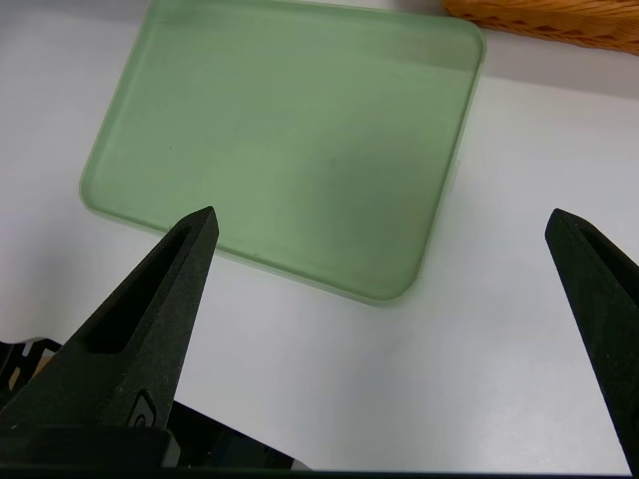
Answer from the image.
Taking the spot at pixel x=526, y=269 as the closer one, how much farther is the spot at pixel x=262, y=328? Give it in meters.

0.060

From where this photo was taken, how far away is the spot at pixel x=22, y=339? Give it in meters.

0.478

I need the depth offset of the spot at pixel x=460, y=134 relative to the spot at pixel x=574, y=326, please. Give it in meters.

0.054

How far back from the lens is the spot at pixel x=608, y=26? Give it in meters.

0.308

